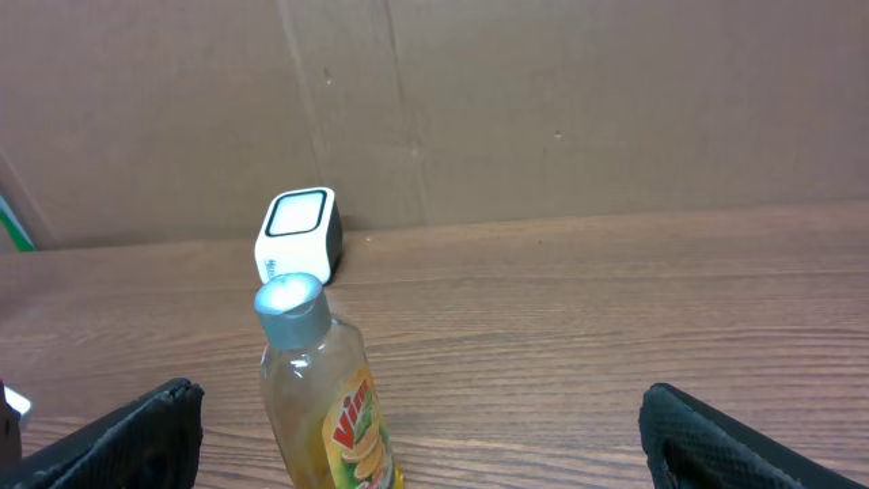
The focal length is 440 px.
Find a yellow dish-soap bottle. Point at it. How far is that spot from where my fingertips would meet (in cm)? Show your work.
Where the fingertips would meet: pixel (429, 404), depth ≈ 9.5 cm
Yellow dish-soap bottle: pixel (327, 420), depth ≈ 21.5 cm
Ahead = object depth − fingertip depth = 21.5 − 9.5 = 12.0 cm
Right of the fingertips ≈ -5.0 cm
Down from the fingertips ≈ 5.2 cm
Distance = √(ahead² + right² + down²) = √(12.0² + (-5.0)² + 5.2²) = 14.0 cm
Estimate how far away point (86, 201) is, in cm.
79.0
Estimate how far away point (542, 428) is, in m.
0.306
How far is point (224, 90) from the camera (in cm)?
63.0
